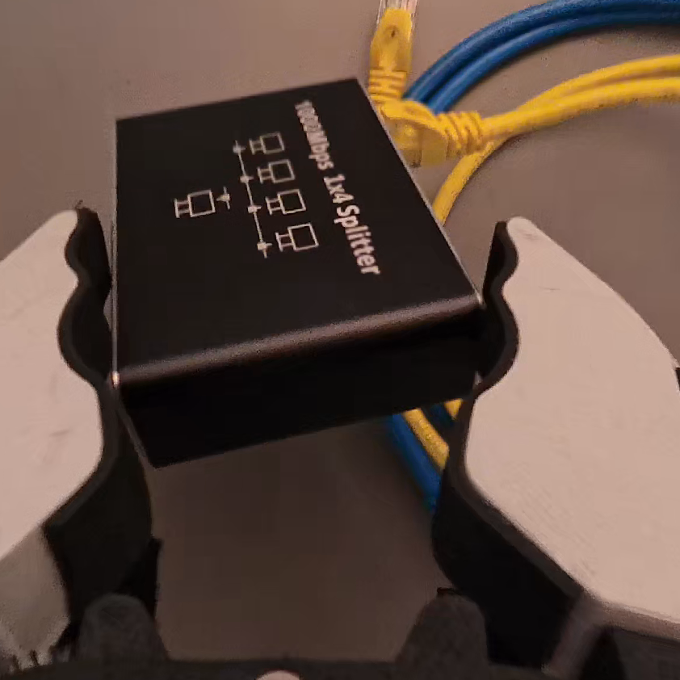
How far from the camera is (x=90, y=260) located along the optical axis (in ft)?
0.381

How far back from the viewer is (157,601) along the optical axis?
0.206 m

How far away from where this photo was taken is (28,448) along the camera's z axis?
2.99 inches

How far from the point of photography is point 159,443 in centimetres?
11.4

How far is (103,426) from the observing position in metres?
0.079

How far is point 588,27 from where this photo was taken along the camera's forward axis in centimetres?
20.2

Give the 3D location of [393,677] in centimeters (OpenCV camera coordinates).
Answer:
(0.4, 2.6, 5.6)

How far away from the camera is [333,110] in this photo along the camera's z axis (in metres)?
0.143

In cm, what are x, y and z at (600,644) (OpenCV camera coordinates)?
(2.3, 2.7, 6.6)

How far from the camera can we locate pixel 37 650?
71 millimetres

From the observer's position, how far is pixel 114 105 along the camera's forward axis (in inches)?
7.84
